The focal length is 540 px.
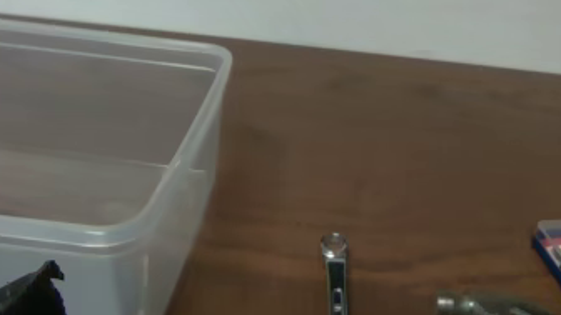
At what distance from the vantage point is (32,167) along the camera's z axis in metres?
0.386

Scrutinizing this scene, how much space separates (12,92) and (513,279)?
348mm

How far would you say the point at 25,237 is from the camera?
0.210 m

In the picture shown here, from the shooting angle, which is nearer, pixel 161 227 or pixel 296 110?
pixel 161 227

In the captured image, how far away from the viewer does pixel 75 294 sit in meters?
0.233

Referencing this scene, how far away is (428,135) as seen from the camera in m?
0.466

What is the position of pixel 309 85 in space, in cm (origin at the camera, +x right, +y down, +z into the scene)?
(3.0, -7.1, 53.0)

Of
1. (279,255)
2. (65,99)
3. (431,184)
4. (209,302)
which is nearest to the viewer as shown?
(209,302)

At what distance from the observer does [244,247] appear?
345 millimetres

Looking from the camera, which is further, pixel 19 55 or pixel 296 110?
pixel 296 110

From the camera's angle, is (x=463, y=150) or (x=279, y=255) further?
(x=463, y=150)

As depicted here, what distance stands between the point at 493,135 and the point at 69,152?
1.143ft

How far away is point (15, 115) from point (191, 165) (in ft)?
0.612

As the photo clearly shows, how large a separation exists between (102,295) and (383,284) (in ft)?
0.539

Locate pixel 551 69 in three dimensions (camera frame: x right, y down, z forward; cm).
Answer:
(28.8, -9.3, 54.9)

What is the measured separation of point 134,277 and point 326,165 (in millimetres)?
217

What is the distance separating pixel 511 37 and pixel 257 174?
314 mm

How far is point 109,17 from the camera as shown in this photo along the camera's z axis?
58.7cm

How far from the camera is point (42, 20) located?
60.0 centimetres

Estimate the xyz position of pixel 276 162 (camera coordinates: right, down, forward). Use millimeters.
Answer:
(-2, 3, 420)

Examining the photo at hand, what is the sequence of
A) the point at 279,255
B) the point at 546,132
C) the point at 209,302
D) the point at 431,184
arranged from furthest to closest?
the point at 546,132 > the point at 431,184 > the point at 279,255 > the point at 209,302

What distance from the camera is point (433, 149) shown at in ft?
1.472

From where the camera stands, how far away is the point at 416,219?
1.232ft
